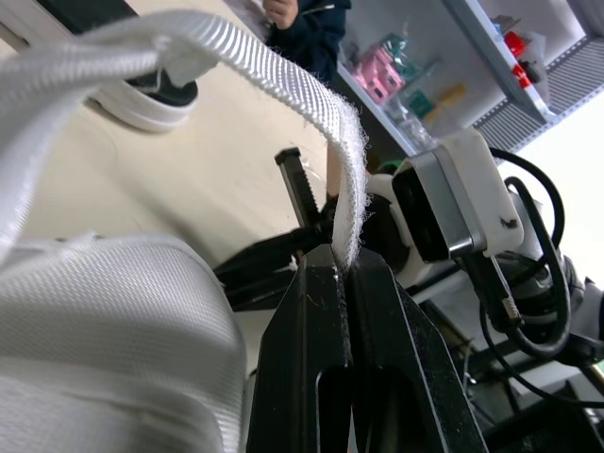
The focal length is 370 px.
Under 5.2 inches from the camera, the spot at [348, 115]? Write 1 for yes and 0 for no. 1
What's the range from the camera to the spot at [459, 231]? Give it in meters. about 0.143 meters
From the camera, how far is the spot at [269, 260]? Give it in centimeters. about 17.8 centimeters
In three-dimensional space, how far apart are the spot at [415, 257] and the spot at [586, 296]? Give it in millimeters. about 222 millimeters
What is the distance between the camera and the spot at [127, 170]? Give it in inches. about 8.6 inches
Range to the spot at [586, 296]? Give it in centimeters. about 29.8 centimeters
